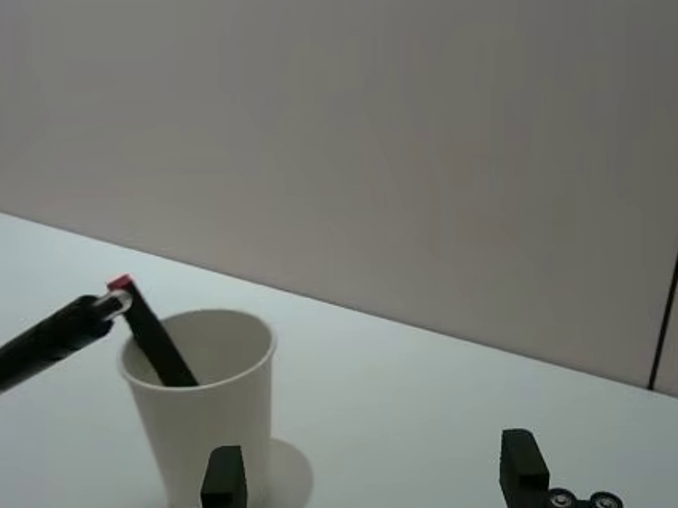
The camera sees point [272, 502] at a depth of 40 centimetres.
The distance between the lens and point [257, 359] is 39 centimetres.
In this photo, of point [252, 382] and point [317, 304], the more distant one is point [317, 304].
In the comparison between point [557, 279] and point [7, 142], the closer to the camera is point [557, 279].
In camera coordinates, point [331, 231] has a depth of 60 centimetres.
